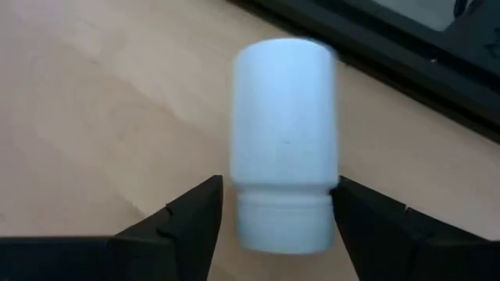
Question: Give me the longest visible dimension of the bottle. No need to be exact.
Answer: 0.08 m

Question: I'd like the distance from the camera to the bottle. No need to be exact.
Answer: 0.09 m

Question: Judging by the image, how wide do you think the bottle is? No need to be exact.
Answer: 0.04 m

